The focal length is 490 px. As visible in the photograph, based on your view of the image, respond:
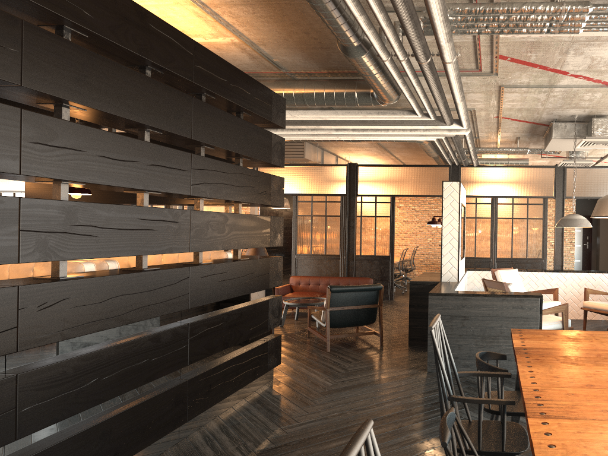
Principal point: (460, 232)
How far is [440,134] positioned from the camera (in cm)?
638

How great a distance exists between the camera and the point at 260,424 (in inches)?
146

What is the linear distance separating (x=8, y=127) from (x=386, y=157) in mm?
9020

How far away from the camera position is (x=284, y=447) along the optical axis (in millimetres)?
3314

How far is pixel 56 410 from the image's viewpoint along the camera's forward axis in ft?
7.70

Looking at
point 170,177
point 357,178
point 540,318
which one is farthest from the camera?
point 357,178

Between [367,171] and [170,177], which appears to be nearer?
[170,177]

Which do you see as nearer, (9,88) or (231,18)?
(9,88)

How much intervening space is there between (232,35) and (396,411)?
3.44 m

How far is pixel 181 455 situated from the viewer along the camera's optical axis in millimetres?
3170

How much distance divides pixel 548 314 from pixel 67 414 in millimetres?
4441

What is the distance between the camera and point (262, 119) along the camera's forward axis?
4.48 meters

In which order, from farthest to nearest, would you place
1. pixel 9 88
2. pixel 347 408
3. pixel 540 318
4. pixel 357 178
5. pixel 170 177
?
pixel 357 178, pixel 540 318, pixel 347 408, pixel 170 177, pixel 9 88

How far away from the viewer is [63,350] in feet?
8.03

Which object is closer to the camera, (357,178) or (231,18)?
(231,18)

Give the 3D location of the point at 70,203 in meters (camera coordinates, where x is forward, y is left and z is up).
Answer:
(2.40, 1.90, 0.14)

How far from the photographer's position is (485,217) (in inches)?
407

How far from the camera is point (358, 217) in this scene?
1053cm

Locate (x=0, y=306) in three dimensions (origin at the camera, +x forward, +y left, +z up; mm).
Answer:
(2072, 1930, -307)

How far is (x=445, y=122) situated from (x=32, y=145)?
3921 millimetres

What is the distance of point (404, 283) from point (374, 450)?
41.7ft

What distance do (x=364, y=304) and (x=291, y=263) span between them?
11.5 metres

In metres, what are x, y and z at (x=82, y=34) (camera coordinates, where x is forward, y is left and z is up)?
(2.54, 1.95, 1.02)
